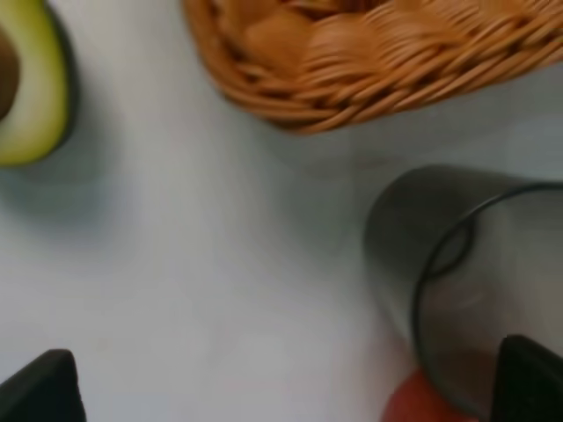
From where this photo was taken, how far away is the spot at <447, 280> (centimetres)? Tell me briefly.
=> In camera coordinates, the spot at <447, 280> has a depth of 24.0 cm.
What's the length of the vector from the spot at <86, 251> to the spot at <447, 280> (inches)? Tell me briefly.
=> Going straight from the spot at <86, 251> to the spot at <447, 280> covers 6.3 in.
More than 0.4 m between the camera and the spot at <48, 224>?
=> Nope
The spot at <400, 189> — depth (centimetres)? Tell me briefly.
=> The camera sees the spot at <400, 189> at a depth of 22.1 cm.
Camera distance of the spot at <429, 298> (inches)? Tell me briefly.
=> The depth of the spot at <429, 298> is 9.5 in.
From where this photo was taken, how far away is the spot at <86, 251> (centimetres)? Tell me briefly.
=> Relative to the camera, the spot at <86, 251> sits at a depth of 23.1 cm.
